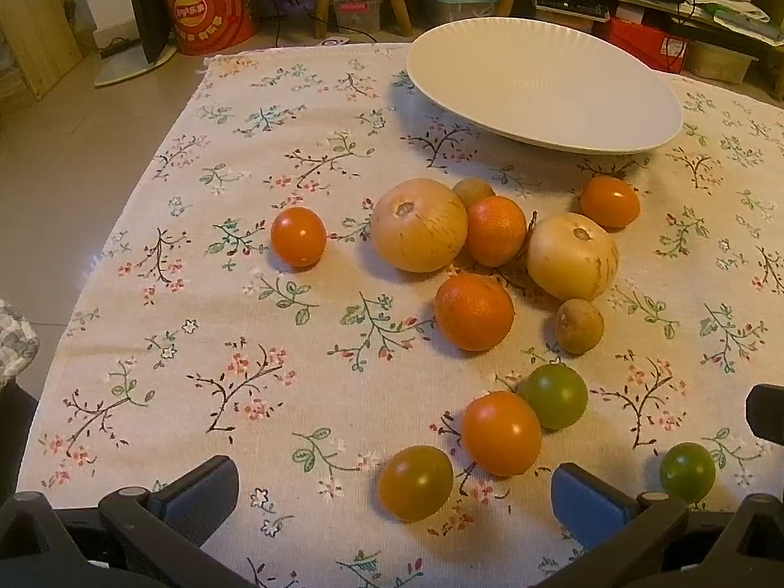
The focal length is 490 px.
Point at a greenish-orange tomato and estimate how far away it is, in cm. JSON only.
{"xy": [415, 481], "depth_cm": 18.7}
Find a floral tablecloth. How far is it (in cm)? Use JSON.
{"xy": [213, 309], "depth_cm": 25.6}
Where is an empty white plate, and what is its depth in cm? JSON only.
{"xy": [539, 85], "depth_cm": 35.8}
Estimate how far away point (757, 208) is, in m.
0.29
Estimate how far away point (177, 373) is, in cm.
23.7
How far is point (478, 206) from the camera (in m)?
0.25
